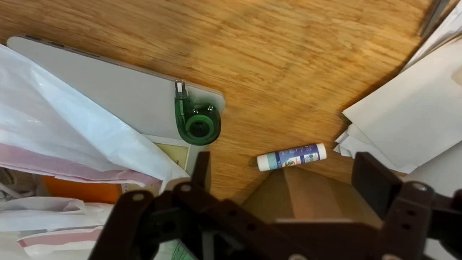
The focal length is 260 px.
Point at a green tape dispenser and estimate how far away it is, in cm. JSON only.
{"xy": [199, 124], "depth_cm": 29.6}
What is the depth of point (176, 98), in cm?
27.9
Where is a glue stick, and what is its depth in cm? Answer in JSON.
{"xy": [291, 157], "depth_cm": 36.6}
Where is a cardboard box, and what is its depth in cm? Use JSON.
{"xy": [306, 199], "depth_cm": 36.1}
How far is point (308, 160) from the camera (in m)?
0.367
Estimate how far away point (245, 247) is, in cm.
7.7
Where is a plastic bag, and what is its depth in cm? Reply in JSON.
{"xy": [72, 112], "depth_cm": 28.5}
